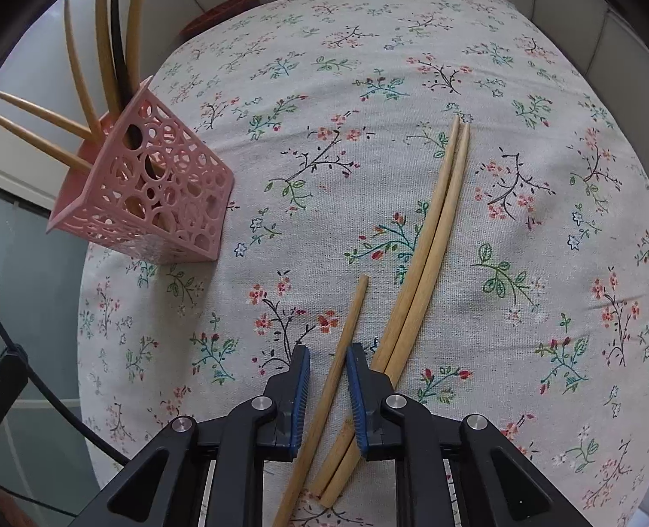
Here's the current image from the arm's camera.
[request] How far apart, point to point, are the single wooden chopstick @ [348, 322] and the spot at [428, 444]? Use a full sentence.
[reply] The vector from the single wooden chopstick @ [348, 322] to the spot at [428, 444] has a length of 2.9 in.
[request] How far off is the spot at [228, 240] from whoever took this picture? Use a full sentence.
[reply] The camera sees the spot at [228, 240] at a depth of 6.4 in.
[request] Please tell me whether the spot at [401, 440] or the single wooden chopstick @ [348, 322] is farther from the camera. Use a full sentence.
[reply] When the spot at [401, 440] and the single wooden chopstick @ [348, 322] are compared by camera distance, the farther is the single wooden chopstick @ [348, 322].
